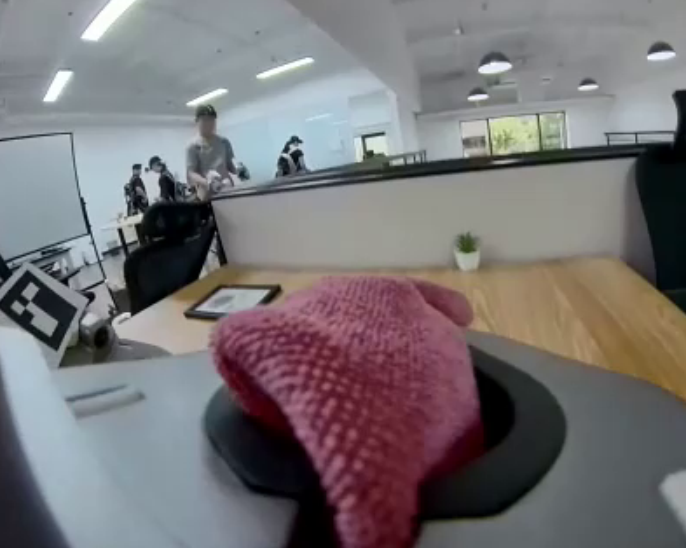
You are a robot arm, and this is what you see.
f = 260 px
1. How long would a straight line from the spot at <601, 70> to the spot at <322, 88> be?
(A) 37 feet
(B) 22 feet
(B) 22 feet
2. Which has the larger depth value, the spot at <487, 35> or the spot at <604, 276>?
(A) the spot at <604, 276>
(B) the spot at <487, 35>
(B) the spot at <487, 35>
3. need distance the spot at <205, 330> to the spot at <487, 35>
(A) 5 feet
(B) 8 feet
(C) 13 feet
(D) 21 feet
(D) 21 feet
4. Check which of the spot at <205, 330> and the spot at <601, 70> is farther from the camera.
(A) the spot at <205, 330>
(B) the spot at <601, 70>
(B) the spot at <601, 70>
